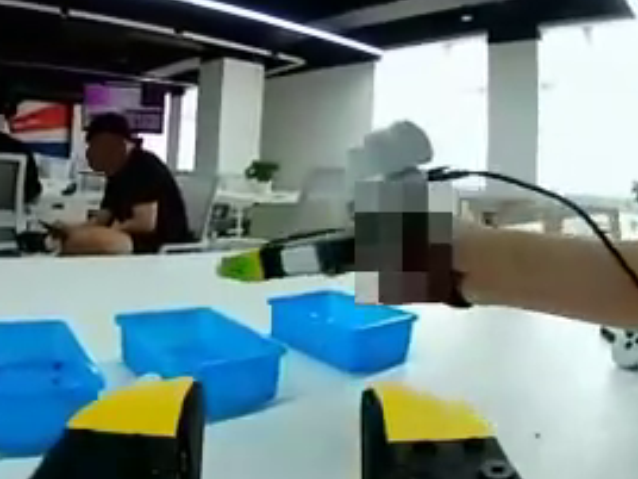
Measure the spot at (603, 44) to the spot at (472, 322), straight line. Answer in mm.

They're about 4571 millimetres apart.

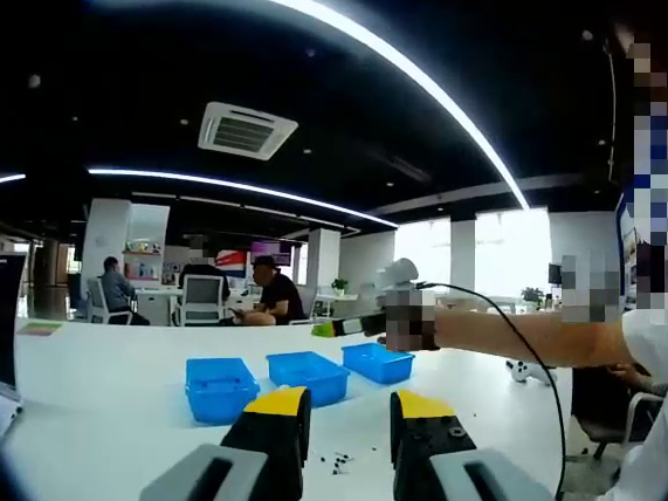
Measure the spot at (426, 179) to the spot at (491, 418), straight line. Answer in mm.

They're about 3952 millimetres apart.

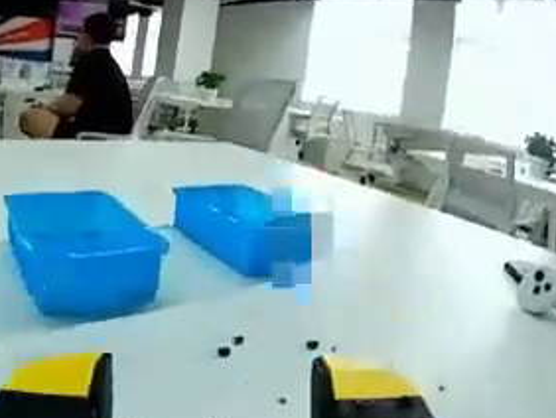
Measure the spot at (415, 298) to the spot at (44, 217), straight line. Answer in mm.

They're about 424 millimetres apart.

